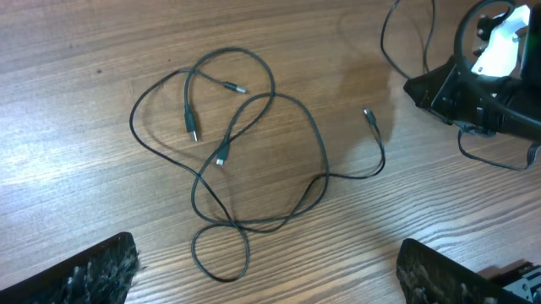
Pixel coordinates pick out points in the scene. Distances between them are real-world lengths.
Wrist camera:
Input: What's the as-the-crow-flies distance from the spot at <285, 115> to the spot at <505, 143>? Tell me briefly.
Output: About 41.2 cm apart.
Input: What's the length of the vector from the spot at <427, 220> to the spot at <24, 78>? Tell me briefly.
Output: Somewhere around 60.0 cm.
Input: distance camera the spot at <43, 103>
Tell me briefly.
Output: It's 33.1 cm away.
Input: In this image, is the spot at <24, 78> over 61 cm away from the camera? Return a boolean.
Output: False
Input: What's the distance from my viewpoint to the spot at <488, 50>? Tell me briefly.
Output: It's roughly 31.1 cm from the lens.
